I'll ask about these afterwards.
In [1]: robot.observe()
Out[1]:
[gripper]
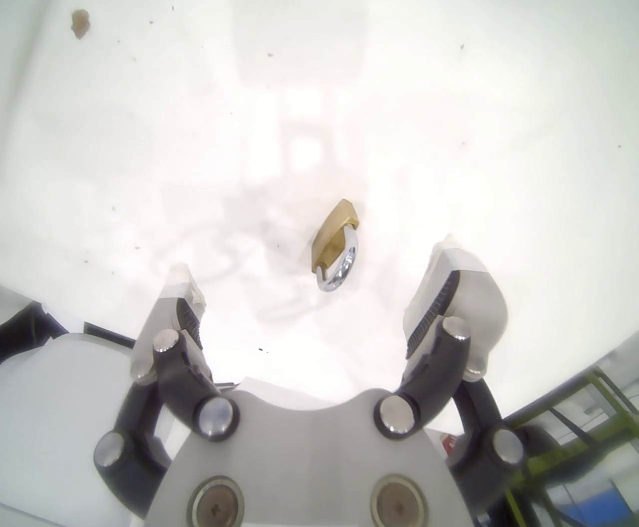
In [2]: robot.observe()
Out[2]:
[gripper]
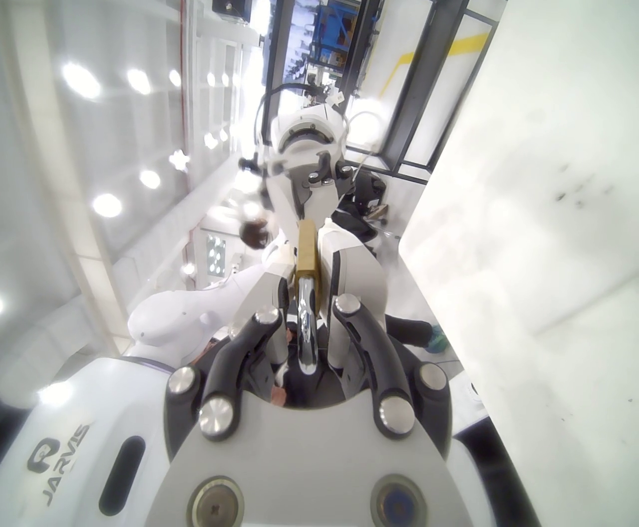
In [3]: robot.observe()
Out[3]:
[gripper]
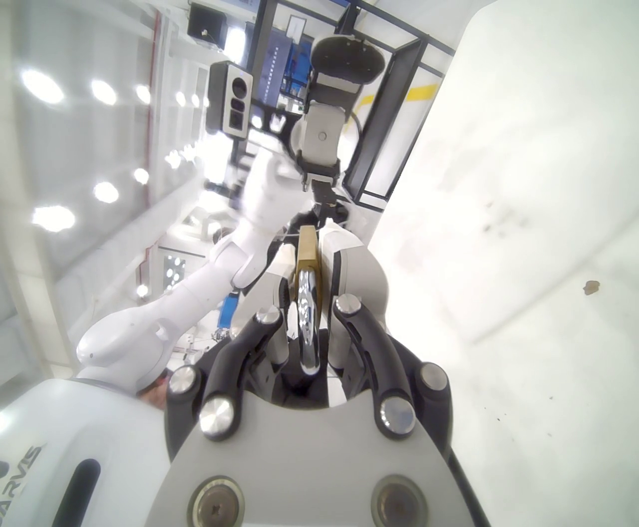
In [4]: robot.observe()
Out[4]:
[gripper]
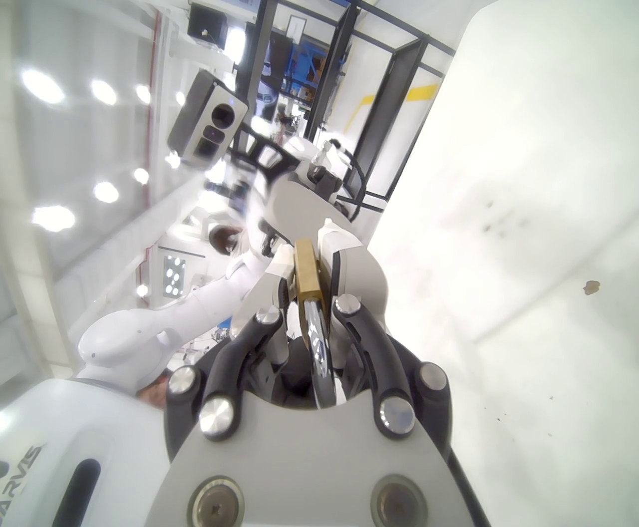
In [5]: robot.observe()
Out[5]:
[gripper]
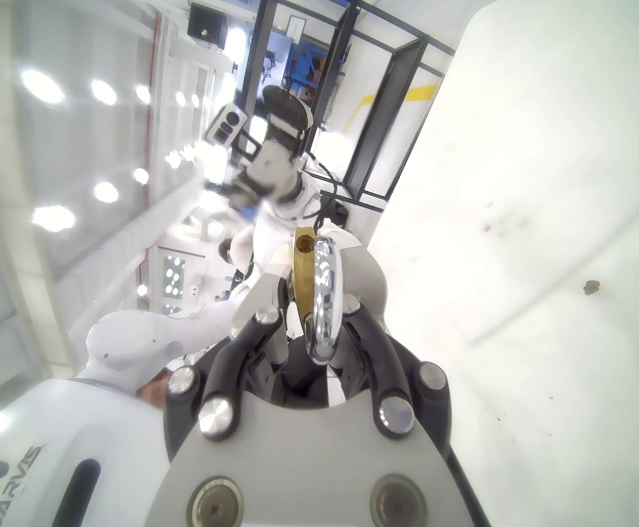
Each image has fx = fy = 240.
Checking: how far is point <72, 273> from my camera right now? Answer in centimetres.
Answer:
approximately 334 centimetres
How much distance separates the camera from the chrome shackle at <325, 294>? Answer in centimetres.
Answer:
approximately 8 centimetres
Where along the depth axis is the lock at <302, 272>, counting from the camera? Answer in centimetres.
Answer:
approximately 10 centimetres
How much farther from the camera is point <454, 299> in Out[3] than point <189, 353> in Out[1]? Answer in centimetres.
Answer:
26 centimetres
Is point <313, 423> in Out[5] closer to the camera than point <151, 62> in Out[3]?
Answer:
yes
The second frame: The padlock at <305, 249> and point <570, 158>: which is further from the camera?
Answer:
point <570, 158>
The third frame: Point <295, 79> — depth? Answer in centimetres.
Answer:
approximately 322 centimetres
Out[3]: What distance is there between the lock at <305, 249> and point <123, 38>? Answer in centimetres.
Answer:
approximately 514 centimetres
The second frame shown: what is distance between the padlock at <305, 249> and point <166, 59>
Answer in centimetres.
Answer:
approximately 526 centimetres
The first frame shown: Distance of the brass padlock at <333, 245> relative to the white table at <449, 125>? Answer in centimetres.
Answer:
approximately 10 centimetres
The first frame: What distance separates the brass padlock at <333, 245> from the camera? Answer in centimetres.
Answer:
approximately 15 centimetres
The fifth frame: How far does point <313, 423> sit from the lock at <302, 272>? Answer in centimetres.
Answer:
approximately 6 centimetres
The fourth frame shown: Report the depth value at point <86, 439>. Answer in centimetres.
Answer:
approximately 23 centimetres
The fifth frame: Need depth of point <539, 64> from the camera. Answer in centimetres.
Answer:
approximately 27 centimetres
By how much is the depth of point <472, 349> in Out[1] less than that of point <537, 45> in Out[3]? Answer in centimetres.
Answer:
20 centimetres
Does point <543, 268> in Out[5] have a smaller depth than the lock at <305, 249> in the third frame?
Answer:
no
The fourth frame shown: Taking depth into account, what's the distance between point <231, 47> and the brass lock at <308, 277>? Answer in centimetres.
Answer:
approximately 494 centimetres
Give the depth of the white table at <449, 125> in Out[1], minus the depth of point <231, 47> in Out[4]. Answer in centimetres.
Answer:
-343 centimetres
